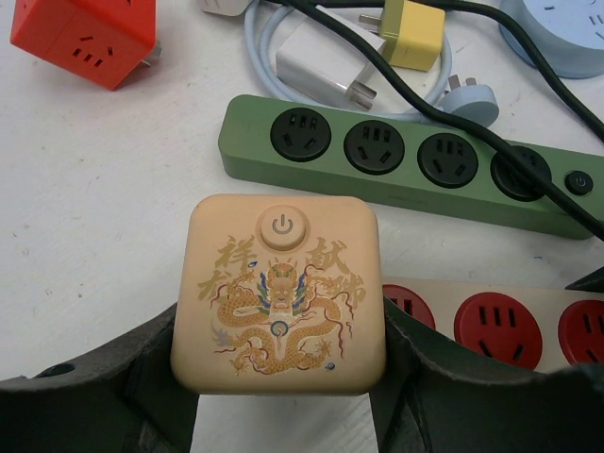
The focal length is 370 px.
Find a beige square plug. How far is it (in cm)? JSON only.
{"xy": [279, 313], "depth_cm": 9.5}
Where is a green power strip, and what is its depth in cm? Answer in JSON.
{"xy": [410, 165], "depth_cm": 21.8}
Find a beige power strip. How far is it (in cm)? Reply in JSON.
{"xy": [544, 330], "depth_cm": 15.7}
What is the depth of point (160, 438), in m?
0.091
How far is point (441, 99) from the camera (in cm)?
26.5
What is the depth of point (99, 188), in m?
0.234
